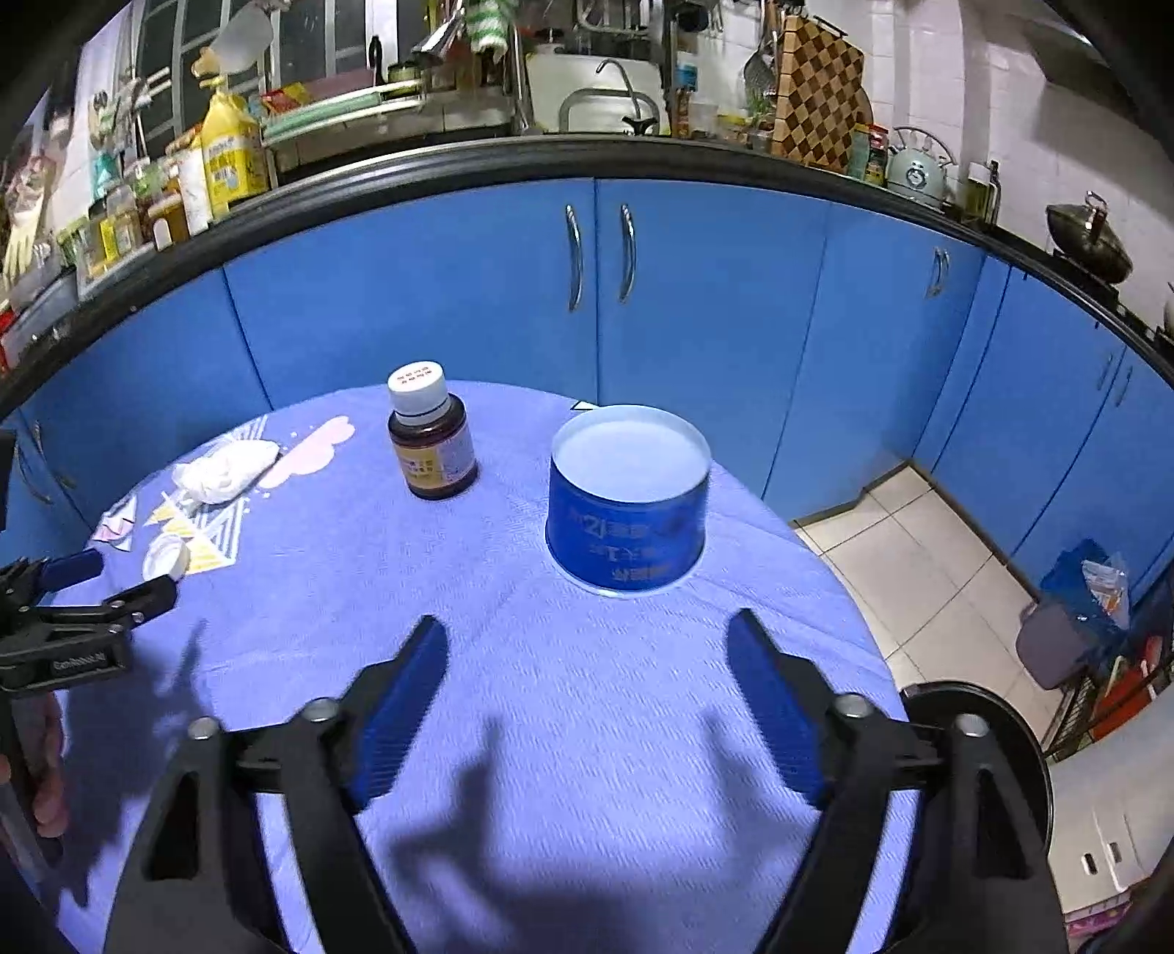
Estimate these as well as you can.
**Would placing the blue paper cup require less free space than placing the small white cap located at 417,385?**
no

**Suppose the white tissue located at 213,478 and the small white cap located at 417,385 swapped spots. In the image, which side of the small white cap located at 417,385 would the white tissue then be on: right or left?**
right

**Would making a life-size cutout of the blue paper cup as large as the small white cap located at 417,385 really is require scaling it down?**
yes

**If the small white cap located at 417,385 and the blue paper cup traded places in a tray, with the small white cap located at 417,385 moving to where the blue paper cup is, which way in the image would the small white cap located at 417,385 move, left or right?**
right

**Sweeping a vertical line from the image's left edge toward its right, would it reach the white tissue before the blue paper cup?**
yes

